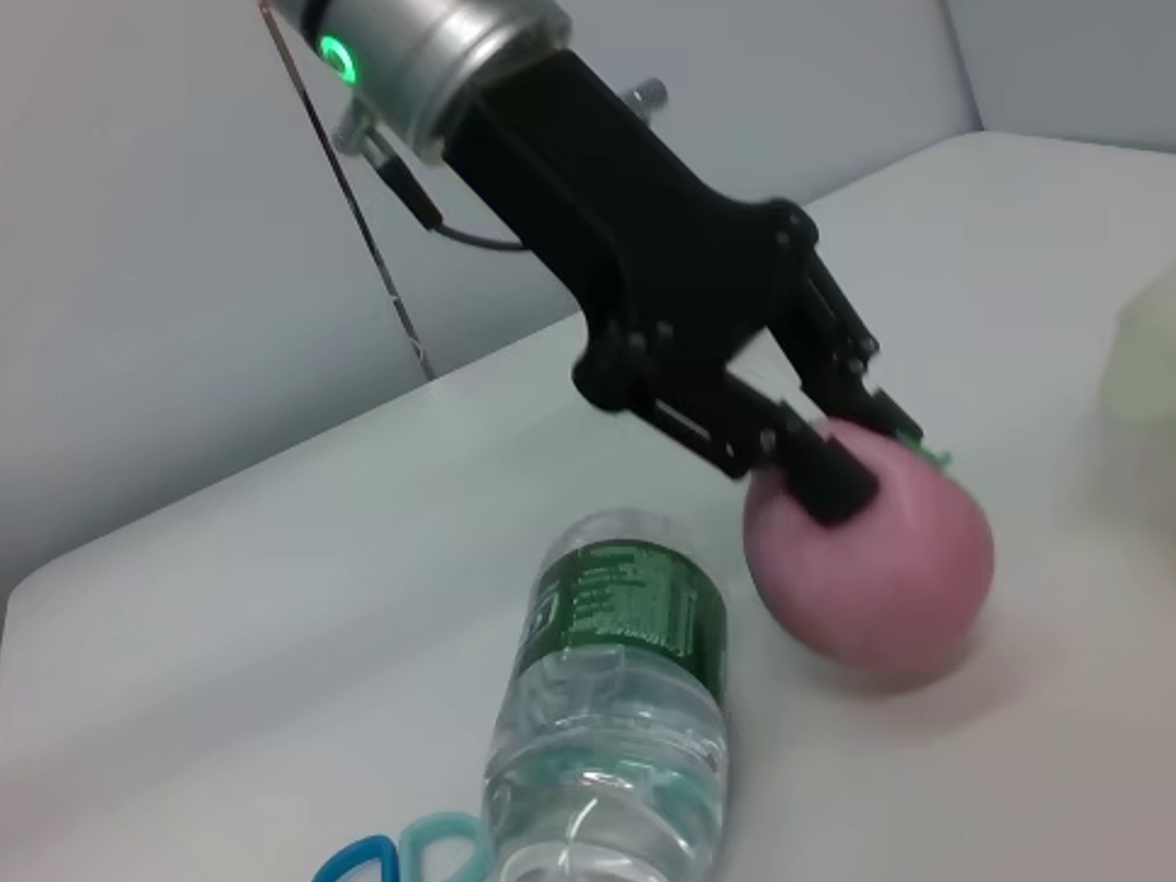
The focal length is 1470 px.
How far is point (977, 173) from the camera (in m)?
0.797
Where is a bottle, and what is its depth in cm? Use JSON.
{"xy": [606, 781], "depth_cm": 34.0}
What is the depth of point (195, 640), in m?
0.616
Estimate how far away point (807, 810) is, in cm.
38.2
